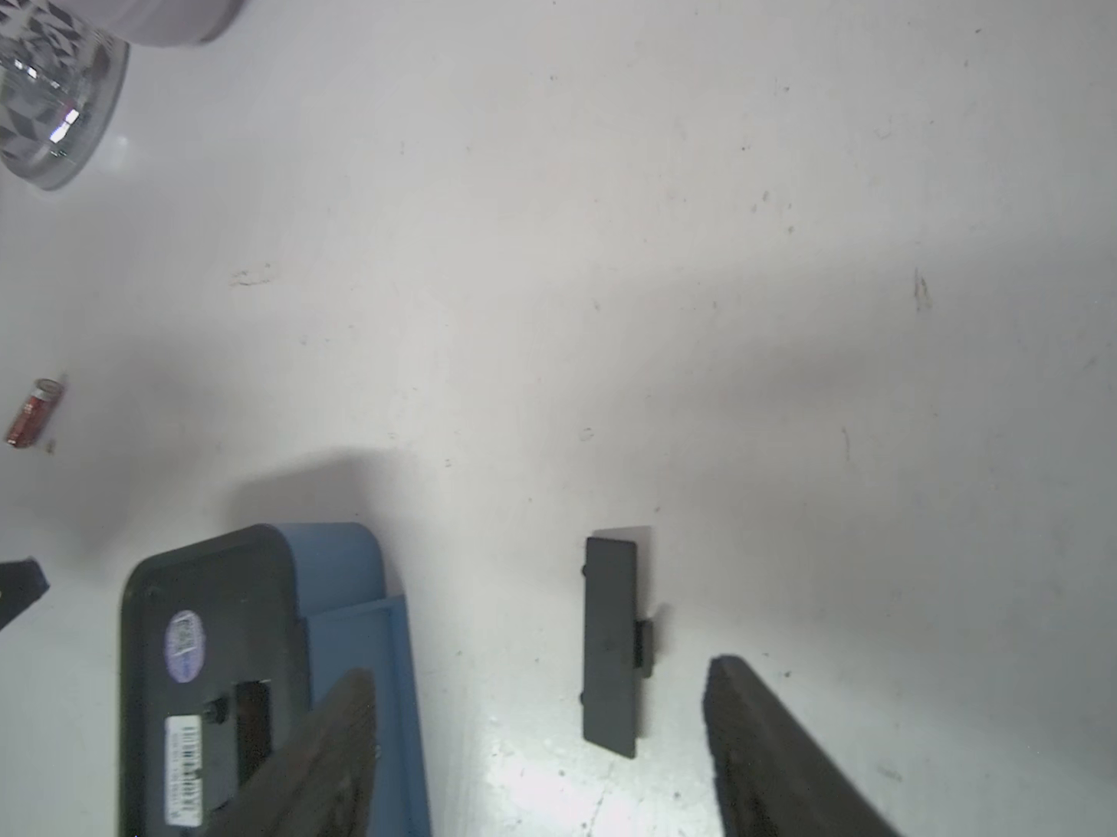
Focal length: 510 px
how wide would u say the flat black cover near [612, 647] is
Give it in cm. 1.9 cm
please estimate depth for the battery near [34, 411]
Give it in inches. 12.4 in
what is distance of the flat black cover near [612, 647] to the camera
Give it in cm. 14.8 cm
